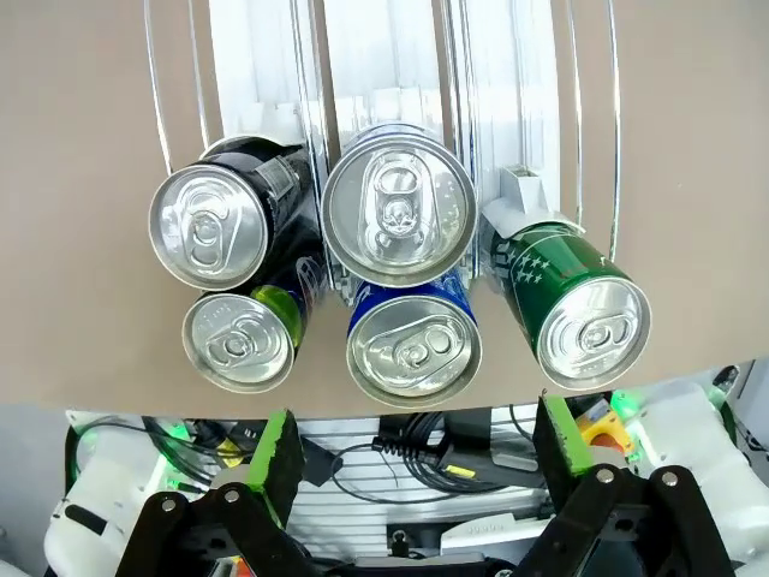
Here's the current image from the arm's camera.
### Estimate the second-row blue can at (x=415, y=349)'s real width, not how big it looks in the image.
5 centimetres

### Could you estimate how far the green can at (x=583, y=315) is from the camera?
16 centimetres

### Distance of the second-row blue can at (x=415, y=349) from the lens?
16 centimetres

